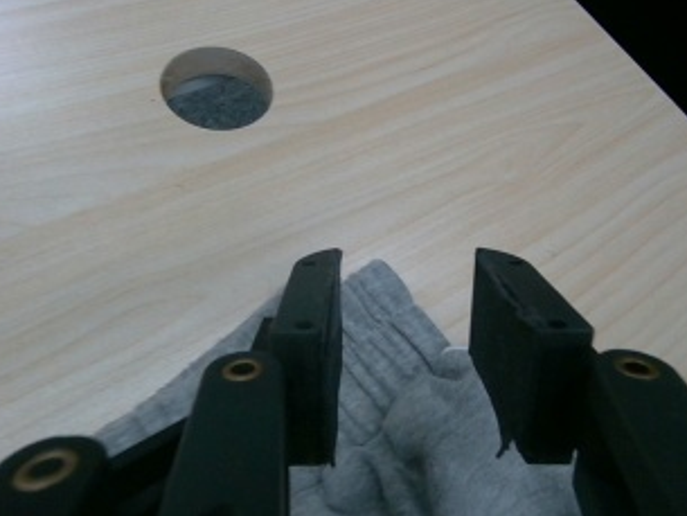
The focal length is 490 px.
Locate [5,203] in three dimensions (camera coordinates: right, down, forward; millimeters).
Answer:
(-127, -20, 190)

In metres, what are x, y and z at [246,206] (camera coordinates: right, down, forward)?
(-0.041, -0.022, 0.211)

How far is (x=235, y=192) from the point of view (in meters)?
0.21

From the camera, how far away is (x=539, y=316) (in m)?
0.08

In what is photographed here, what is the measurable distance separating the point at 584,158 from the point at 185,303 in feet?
0.73

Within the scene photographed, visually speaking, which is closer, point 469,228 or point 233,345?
point 233,345

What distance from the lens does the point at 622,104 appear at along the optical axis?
0.970ft

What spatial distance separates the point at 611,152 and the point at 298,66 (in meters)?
0.18

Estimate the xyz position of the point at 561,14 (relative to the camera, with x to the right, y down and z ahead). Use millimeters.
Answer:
(149, -166, 322)

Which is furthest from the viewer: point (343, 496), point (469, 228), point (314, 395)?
point (469, 228)

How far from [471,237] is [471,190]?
0.088 ft

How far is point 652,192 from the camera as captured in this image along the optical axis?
268mm

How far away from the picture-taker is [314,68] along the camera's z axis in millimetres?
252

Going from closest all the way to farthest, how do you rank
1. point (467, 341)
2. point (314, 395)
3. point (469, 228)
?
point (314, 395) → point (467, 341) → point (469, 228)

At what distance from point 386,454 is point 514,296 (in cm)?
10.9

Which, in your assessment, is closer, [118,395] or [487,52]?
[118,395]

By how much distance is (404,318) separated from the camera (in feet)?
0.61

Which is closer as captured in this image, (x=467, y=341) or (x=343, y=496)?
(x=343, y=496)

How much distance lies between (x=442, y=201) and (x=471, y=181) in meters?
0.02

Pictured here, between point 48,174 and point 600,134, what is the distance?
0.28m

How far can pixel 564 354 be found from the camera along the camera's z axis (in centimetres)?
7.2

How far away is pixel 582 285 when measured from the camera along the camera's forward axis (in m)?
0.23

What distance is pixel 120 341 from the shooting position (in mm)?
178
